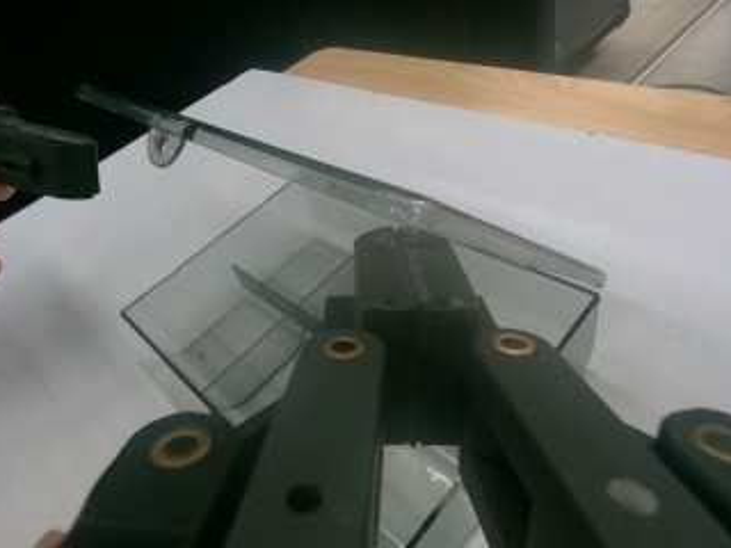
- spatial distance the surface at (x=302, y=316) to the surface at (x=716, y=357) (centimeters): 17.8
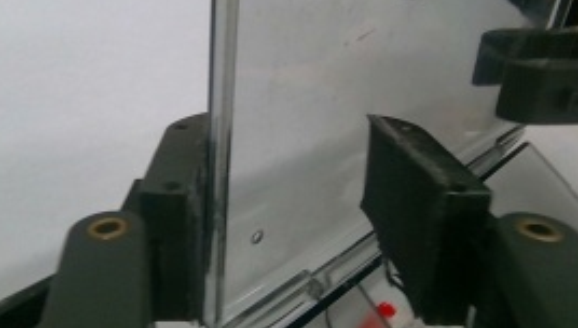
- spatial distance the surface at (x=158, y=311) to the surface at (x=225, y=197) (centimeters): 2.4
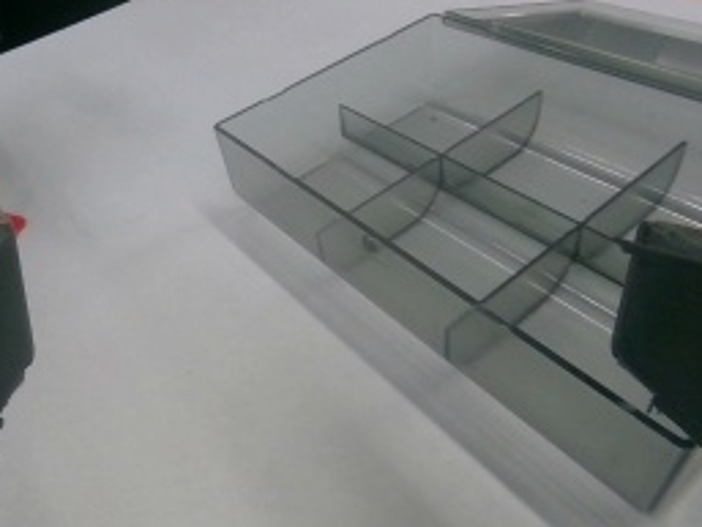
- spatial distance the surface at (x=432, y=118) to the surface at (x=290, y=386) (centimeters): 15.9
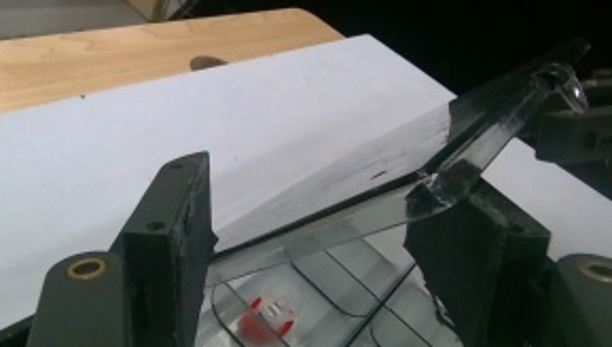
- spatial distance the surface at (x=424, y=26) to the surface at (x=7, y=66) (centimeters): 86.9
